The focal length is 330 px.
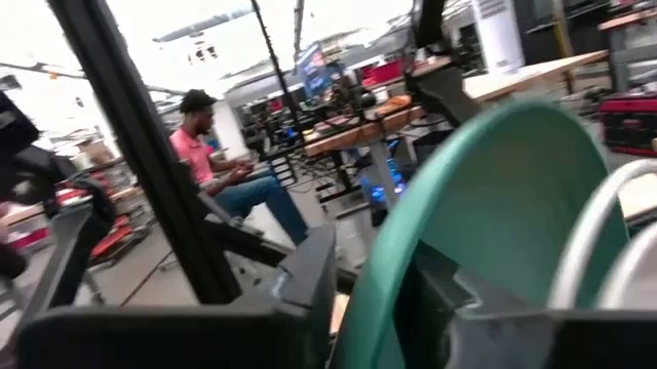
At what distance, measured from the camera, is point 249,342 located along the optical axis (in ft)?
0.116

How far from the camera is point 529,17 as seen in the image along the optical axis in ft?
10.052

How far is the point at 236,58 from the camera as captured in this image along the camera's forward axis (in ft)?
14.848

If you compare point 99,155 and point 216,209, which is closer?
point 216,209

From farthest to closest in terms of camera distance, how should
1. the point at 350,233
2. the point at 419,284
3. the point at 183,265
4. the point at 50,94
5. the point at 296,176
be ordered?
the point at 50,94 > the point at 350,233 > the point at 296,176 > the point at 183,265 > the point at 419,284

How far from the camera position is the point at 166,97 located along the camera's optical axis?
4431 millimetres

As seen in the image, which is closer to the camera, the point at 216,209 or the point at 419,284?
the point at 419,284

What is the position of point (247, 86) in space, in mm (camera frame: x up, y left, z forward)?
(1368, 1112, 4617)

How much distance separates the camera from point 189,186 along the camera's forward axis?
31.5 cm

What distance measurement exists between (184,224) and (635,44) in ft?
11.518

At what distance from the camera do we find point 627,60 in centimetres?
256.6

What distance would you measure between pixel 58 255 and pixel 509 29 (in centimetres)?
183.7

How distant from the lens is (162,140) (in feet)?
1.005

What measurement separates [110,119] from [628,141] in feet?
9.794

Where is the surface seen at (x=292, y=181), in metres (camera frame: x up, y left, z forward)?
(0.021, 0.212, 1.958)

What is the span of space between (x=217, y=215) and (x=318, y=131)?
1.812 meters

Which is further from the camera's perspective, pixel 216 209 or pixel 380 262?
pixel 216 209

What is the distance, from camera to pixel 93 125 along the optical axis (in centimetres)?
412.2

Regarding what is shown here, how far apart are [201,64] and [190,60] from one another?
0.145 metres

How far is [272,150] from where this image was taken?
2004 mm

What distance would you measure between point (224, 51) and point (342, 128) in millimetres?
3312

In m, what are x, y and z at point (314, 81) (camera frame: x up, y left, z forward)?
(1.002, 0.132, 3.220)

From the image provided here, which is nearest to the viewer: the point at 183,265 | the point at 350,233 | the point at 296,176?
the point at 183,265
